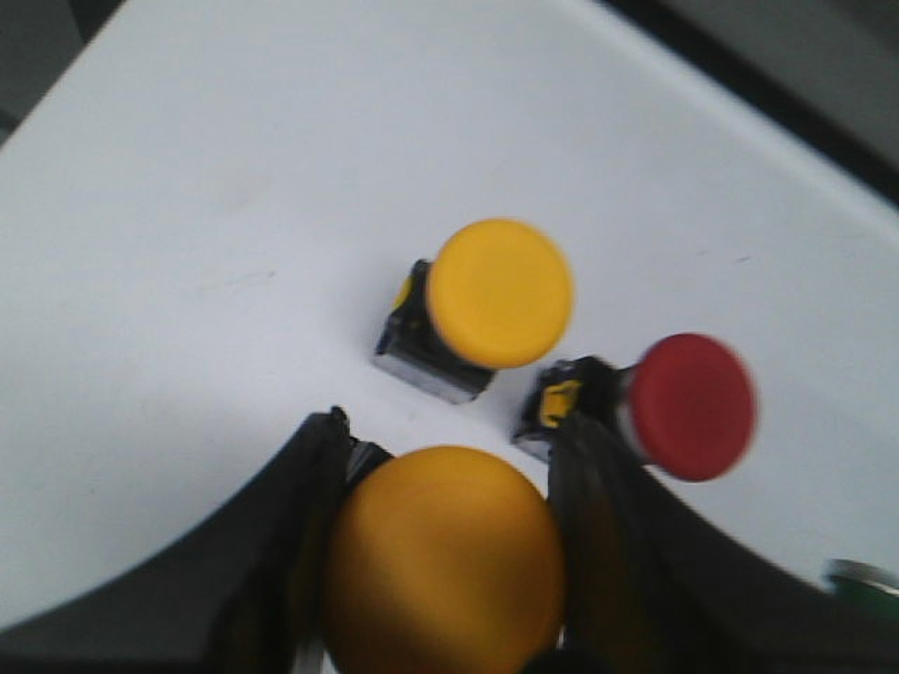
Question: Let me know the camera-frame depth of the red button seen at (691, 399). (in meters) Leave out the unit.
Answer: 0.174

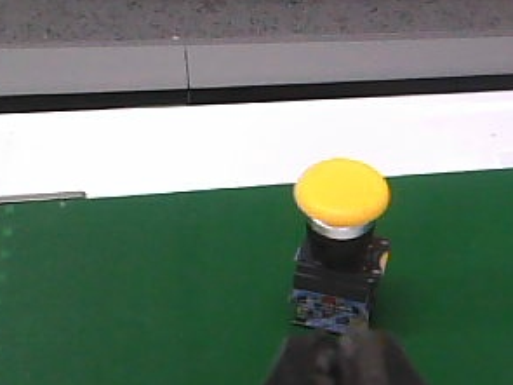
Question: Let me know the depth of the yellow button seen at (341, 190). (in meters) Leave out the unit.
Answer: 0.334

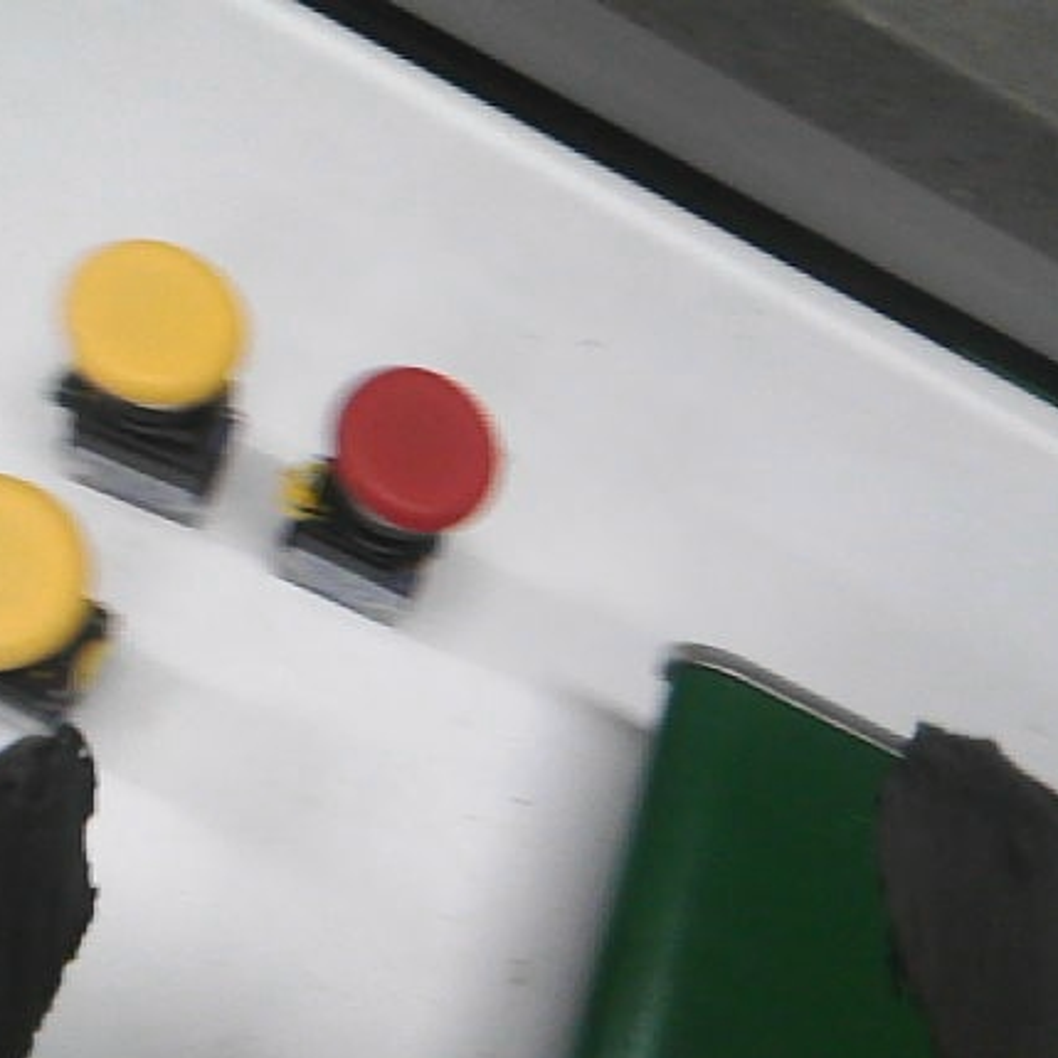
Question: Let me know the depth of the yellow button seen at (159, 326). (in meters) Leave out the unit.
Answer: 0.253

